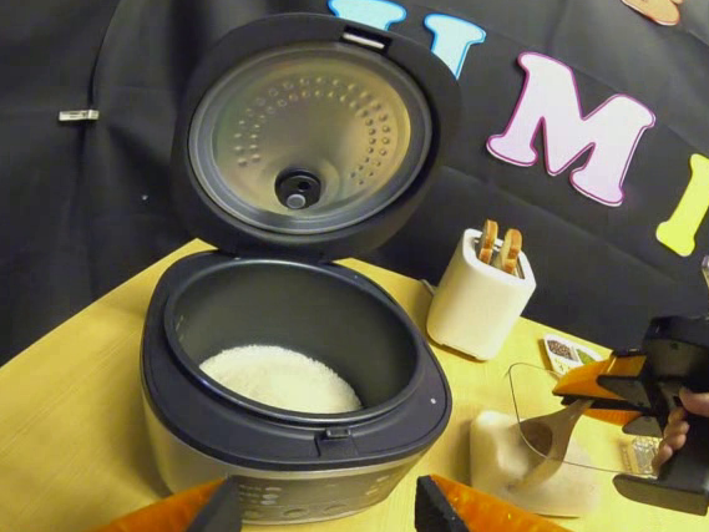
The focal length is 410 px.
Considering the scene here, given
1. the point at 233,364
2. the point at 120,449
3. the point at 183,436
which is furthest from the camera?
the point at 233,364

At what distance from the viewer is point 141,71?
74.3cm

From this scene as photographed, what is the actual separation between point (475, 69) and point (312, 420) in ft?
2.709

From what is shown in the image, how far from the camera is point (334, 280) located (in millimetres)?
385

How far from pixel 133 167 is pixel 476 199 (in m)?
0.791

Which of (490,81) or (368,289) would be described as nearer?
(368,289)

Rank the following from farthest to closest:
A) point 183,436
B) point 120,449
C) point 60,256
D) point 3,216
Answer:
point 60,256 > point 3,216 > point 120,449 > point 183,436

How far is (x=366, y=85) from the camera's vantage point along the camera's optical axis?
29.1cm

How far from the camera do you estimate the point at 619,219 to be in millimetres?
784

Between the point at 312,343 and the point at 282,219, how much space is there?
0.147 m

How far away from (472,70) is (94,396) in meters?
0.904

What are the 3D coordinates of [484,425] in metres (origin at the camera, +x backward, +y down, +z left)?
(-0.406, 0.203, -0.152)

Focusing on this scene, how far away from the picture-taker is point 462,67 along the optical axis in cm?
72.8

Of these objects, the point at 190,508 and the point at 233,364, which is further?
the point at 233,364

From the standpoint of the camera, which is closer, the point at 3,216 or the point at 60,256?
the point at 3,216

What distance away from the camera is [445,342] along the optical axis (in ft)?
1.976

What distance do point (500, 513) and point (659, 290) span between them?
1044 millimetres

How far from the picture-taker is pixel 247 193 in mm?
348

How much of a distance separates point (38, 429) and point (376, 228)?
400 millimetres

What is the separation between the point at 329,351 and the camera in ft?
1.313

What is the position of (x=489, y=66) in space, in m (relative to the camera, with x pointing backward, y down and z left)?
(-0.718, -0.488, -0.291)

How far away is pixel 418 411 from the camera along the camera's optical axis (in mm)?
253

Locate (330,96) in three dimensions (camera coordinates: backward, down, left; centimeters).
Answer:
(-29.8, -15.7, 1.7)
